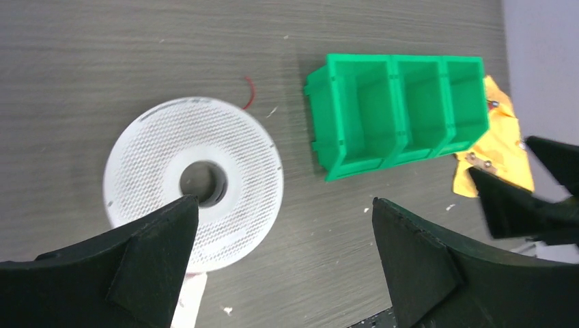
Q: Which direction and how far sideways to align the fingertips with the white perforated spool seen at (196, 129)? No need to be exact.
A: Left: 10 cm.
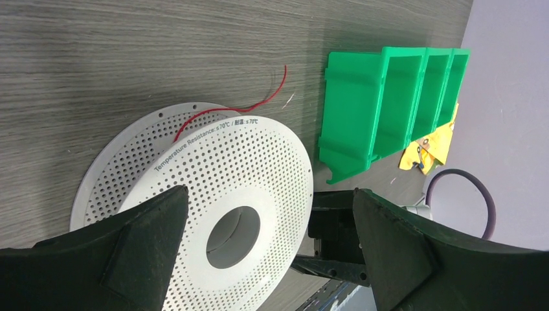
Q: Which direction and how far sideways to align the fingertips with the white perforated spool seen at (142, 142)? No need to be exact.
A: Left: 10 cm.
